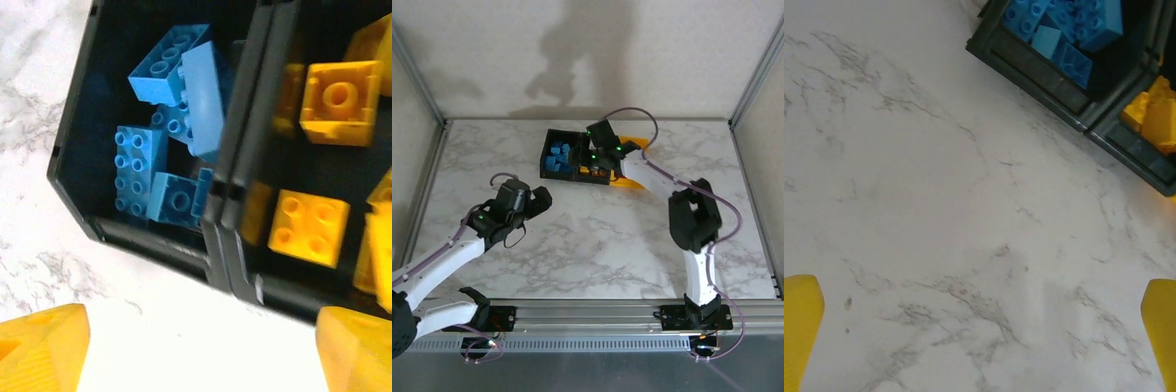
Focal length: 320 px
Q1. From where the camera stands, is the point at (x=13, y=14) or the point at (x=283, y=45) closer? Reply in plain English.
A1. Of the point at (x=283, y=45) and the point at (x=13, y=14), the one nearer the lens is the point at (x=283, y=45).

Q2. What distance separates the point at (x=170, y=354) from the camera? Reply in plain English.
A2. The estimated depth of the point at (x=170, y=354) from the camera is 23.2 cm.

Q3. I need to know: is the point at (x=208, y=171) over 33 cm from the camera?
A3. no

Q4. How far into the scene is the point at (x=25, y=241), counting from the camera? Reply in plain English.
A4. The camera sees the point at (x=25, y=241) at a depth of 32.3 cm.

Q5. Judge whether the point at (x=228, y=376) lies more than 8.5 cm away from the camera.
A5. yes

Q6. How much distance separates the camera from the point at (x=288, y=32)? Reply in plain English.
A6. The scene depth at the point at (x=288, y=32) is 13.8 cm.

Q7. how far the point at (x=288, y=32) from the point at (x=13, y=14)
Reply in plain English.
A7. The actual distance between the point at (x=288, y=32) and the point at (x=13, y=14) is close to 38.6 cm.

